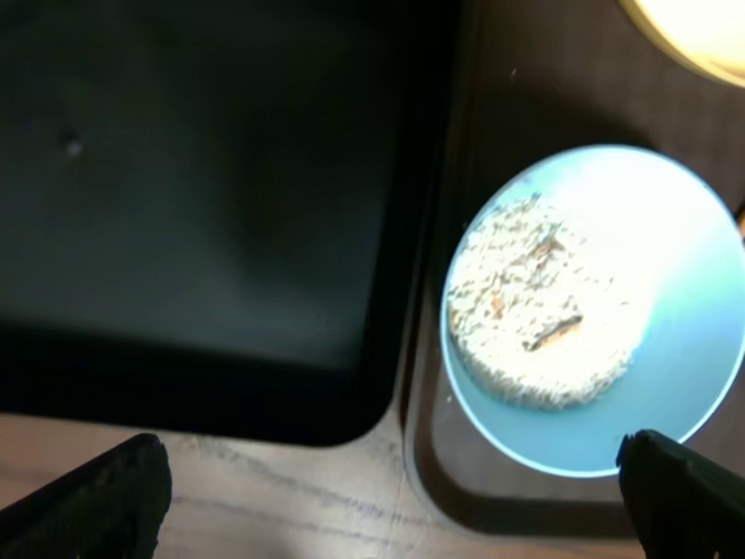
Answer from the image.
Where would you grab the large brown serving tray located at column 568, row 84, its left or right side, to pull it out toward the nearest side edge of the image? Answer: right
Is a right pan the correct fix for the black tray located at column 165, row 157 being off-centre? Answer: no
